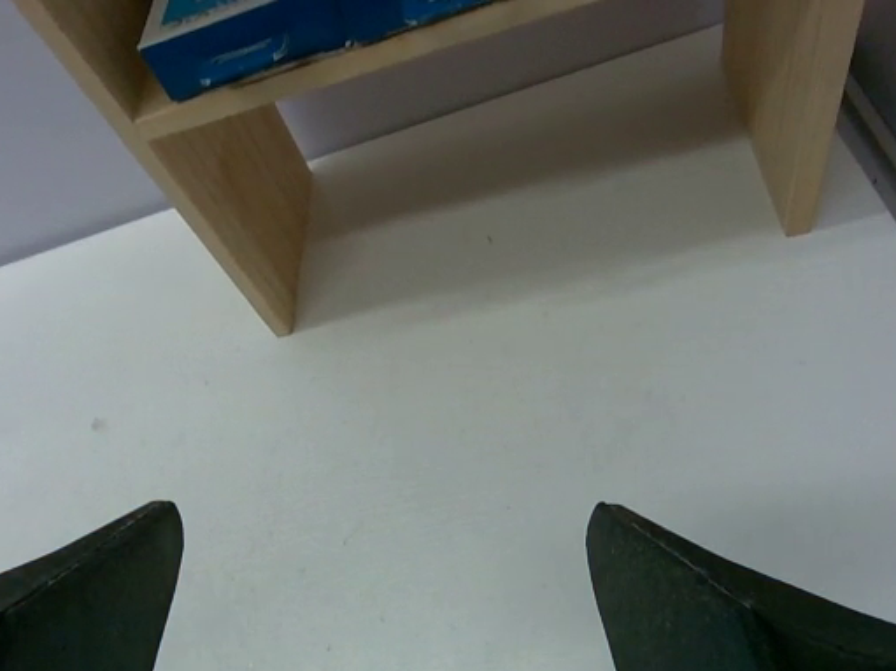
Question: Are my fingertips within 200 millimeters of the blue pack at <199, 44>? (yes/no)
Answer: no

